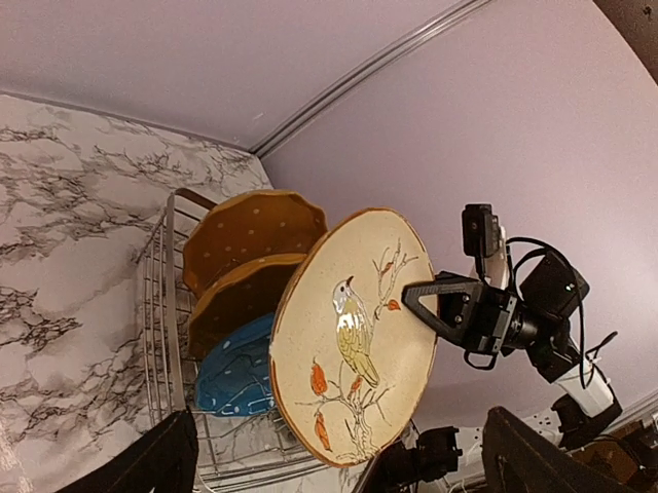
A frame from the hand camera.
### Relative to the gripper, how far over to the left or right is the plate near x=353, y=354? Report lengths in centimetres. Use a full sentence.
Seen from the wrist camera, the plate near x=353, y=354 is offset from the fingertips by 1.2 centimetres to the right.

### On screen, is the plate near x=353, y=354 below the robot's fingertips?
No.

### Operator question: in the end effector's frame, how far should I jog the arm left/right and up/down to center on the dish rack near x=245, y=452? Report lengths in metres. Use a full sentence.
In the tool frame, pointing the fingers straight at the dish rack near x=245, y=452 calls for a shift of 0.111 metres to the left and 0.284 metres down.

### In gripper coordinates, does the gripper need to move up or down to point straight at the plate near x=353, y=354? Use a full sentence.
In the gripper's frame, pointing straight at the plate near x=353, y=354 requires the gripper to move down.

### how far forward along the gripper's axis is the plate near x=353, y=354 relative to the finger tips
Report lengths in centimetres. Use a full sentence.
Projected onto the approach axis, the distance from the fingertips to the plate near x=353, y=354 comes to 13.1 centimetres.

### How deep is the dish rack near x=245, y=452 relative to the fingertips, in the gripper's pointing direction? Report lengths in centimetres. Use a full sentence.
The along-axis distance from the fingertips to the dish rack near x=245, y=452 works out to 16.8 centimetres.

